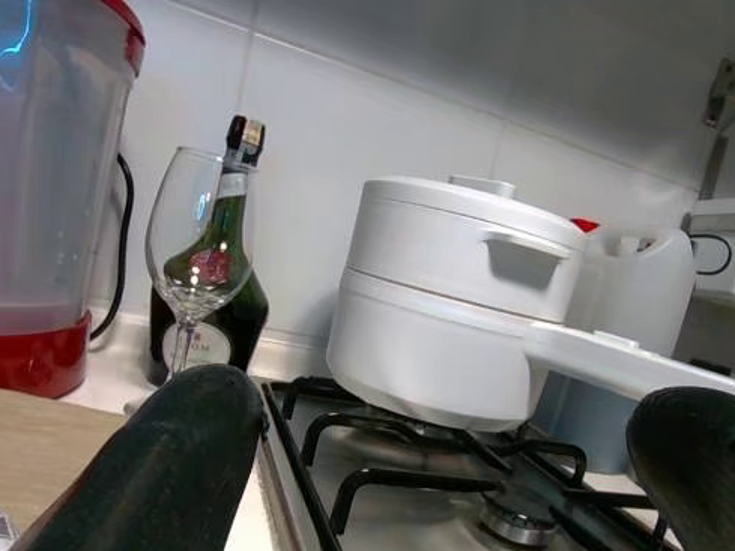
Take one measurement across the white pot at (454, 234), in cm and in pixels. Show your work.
True size: about 17.8 cm
Edges: (359, 211), (579, 266)
Apparent size = sqrt((579 - 359)^2 + (266 - 211)^2) = 227 px
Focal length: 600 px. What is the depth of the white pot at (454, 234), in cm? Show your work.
Distance = focal length * true size / apparent size = 600 * 17.8 / 227 = 47.0 cm
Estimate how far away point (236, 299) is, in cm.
50.9
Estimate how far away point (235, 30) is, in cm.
57.5
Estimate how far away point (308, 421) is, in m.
0.51
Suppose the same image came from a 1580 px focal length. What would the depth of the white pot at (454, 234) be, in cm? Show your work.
Distance = focal length * true size / apparent size = 1580 * 17.8 / 227 = 123.9 cm
